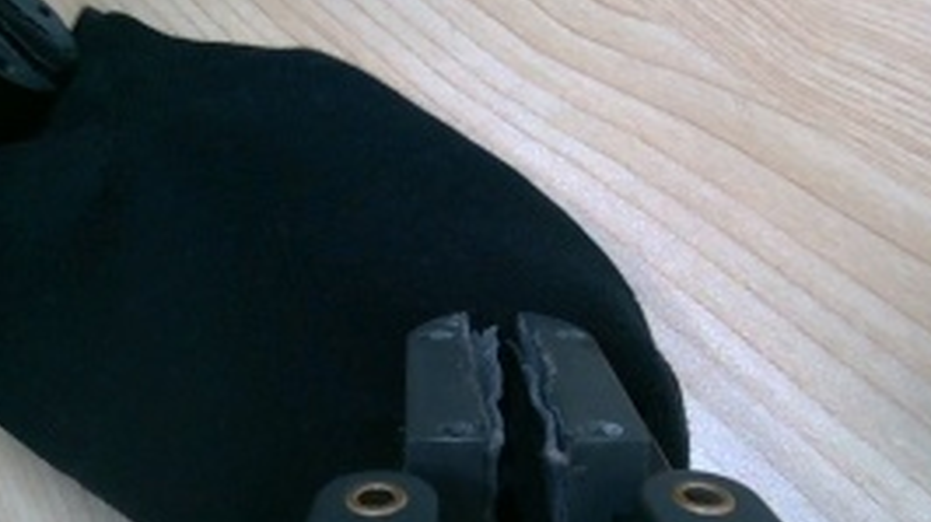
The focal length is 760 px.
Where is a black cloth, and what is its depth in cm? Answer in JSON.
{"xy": [159, 275], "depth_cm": 11.7}
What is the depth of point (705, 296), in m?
0.129
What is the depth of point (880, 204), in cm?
13.1
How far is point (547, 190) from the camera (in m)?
0.144
